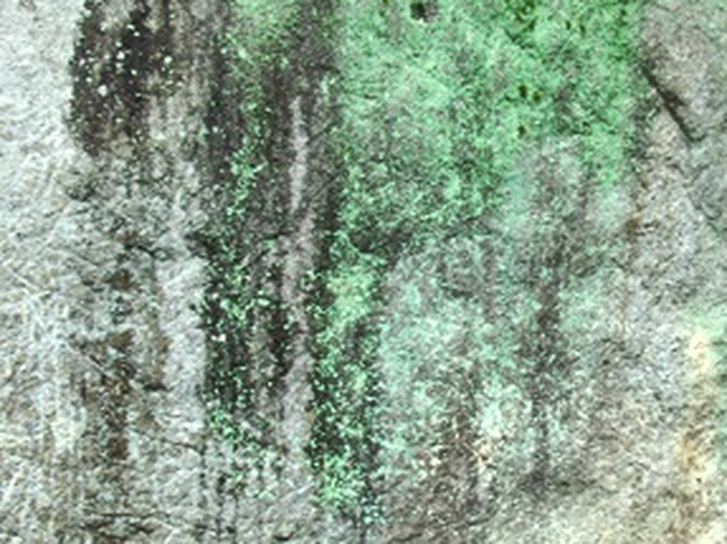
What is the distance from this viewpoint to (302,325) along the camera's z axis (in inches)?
152

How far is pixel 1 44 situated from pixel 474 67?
144 centimetres

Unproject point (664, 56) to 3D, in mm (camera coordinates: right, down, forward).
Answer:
(1051, -752, 4303)

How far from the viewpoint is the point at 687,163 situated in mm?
4325

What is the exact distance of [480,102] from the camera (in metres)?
4.10

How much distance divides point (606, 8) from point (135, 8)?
5.18ft

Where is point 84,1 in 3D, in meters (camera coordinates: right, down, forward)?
(-0.79, -0.77, 3.69)

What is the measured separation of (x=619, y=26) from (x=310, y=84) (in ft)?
3.72

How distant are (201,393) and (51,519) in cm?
54

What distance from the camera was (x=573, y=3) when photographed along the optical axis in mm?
4212

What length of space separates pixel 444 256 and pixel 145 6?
1.18m

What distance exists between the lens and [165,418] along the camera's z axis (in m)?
3.72

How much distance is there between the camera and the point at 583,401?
13.7 ft

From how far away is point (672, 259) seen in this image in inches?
169

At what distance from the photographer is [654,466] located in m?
4.25

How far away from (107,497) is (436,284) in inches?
47.2

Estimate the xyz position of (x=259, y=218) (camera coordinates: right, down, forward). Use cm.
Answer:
(-31, -16, 383)

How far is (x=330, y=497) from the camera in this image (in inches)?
152
